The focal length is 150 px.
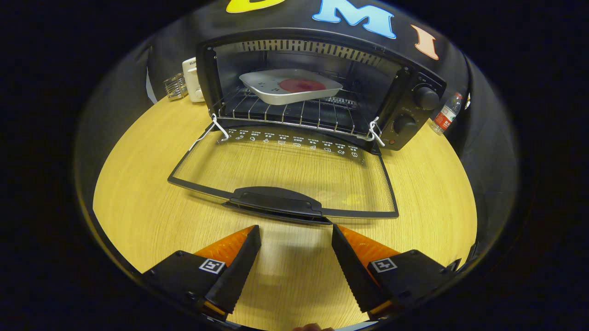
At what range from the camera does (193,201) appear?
15.1 cm

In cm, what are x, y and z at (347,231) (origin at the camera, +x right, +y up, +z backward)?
(4.7, -7.2, -12.7)

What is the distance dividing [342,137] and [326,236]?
17.1 cm

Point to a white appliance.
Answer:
(193, 79)

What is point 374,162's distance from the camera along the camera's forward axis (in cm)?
21.1

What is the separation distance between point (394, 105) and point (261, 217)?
23.9 cm

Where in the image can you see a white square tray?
[289, 87]

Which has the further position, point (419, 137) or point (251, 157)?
point (419, 137)

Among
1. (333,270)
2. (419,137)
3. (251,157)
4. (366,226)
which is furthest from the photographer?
(419,137)

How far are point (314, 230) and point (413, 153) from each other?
28.0 cm

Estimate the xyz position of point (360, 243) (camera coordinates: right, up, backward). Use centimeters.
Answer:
(5.3, -7.4, -10.1)

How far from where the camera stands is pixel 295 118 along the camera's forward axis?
0.21m

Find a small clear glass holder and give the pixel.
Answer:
(175, 86)

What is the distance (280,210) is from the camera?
0.442 ft

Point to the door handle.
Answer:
(276,200)

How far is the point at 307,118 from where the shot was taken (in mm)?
209

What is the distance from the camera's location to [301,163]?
0.653 feet

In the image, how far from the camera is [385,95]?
0.498 feet

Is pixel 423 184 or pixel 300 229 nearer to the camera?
pixel 300 229

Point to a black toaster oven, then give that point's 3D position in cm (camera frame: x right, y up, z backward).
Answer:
(414, 115), at (16.8, 8.7, -15.1)

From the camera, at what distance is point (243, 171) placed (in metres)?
0.18

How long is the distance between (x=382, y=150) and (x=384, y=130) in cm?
6.8

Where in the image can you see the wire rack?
(285, 112)
